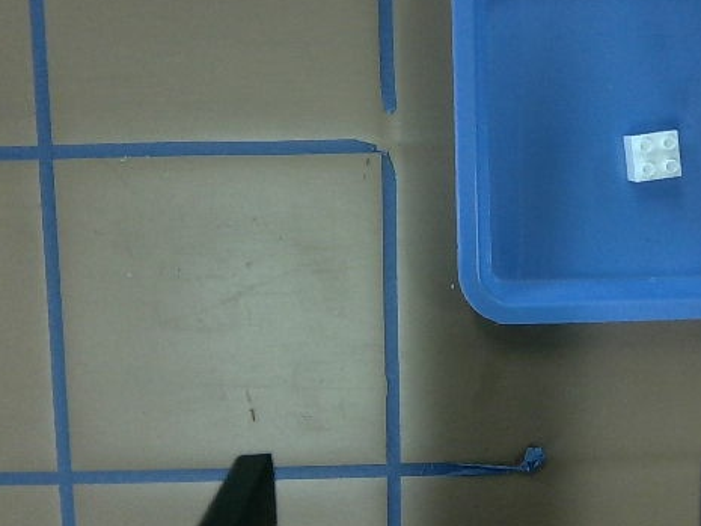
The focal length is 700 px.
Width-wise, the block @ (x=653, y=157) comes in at 0.036 m.
